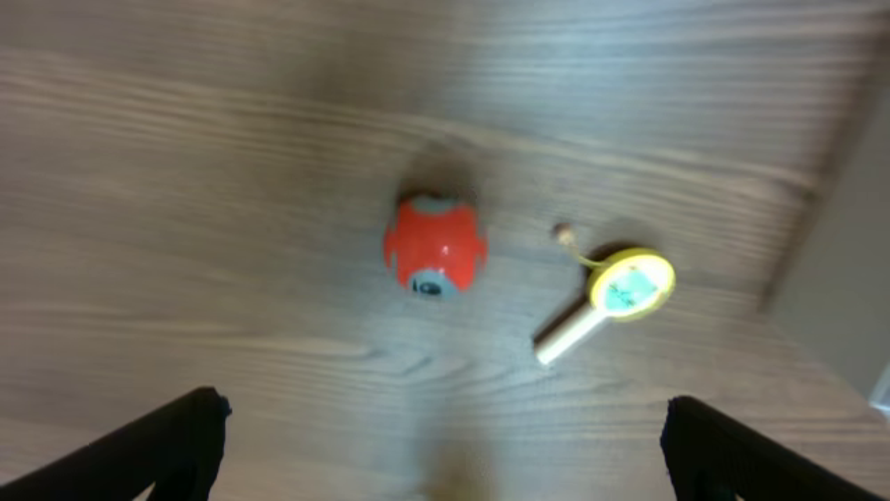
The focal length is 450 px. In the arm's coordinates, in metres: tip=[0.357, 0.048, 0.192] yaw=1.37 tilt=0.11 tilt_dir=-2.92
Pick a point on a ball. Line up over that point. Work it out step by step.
Ball: pixel (434, 238)
Going straight down, the gripper lands at: (458, 220)
Offset right in the image ≈ -0.012 m
Offset up in the image ≈ -0.007 m
Image right, in the arm's axes = (cos(yaw), sin(yaw)) = (cos(1.37), sin(1.37)) = (0.199, 0.980)
Image up, in the arm's axes = (-sin(yaw), cos(yaw)) = (-0.980, 0.199)
Move = offset right * image right + offset up * image up = -0.012 * (0.199, 0.980) + (-0.007) * (-0.980, 0.199) = (0.004, -0.013) m
Goal = tip + move = (0.357, 0.048) + (0.004, -0.013) = (0.361, 0.035) m
Distance to move = sqrt(0.004^2 + (-0.013)^2) = 0.014 m
Already lined up (within 0.02 m)? 0.014 < 0.02, so yes
